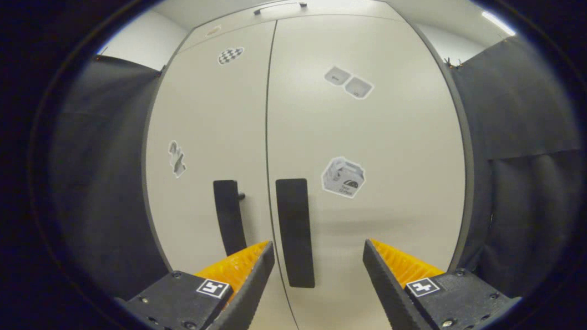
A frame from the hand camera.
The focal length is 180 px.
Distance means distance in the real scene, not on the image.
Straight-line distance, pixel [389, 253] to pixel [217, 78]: 322 mm.
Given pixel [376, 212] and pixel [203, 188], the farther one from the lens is pixel [203, 188].
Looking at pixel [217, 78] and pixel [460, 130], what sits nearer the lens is pixel [460, 130].
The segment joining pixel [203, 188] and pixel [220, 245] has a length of 94 mm.
